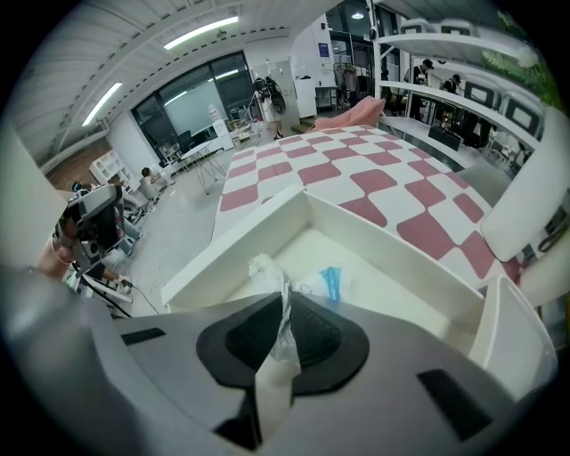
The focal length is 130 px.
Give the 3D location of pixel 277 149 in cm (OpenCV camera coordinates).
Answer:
(-2.9, -26.0, 41.2)

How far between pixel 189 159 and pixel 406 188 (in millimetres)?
4645

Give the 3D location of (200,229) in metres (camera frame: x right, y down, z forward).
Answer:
(-1.051, 0.030, 1.492)

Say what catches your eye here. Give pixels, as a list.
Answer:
- box floor [392,293]

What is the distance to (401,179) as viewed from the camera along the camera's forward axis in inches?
8.44

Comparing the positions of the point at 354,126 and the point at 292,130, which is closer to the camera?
the point at 354,126

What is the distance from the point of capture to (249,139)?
11.475 feet

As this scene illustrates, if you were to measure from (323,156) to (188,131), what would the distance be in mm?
4335

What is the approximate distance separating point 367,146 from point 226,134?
4.106 meters

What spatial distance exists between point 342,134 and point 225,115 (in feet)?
14.675

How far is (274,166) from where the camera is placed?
329 mm

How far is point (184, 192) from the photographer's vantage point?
90.70 inches

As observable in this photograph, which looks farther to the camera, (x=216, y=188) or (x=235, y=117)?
(x=235, y=117)

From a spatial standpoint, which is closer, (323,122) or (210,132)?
(323,122)

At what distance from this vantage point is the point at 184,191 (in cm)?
236.6

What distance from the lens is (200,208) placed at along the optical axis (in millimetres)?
1777

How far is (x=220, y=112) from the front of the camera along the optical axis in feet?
9.744

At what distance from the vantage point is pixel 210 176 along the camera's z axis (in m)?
2.427
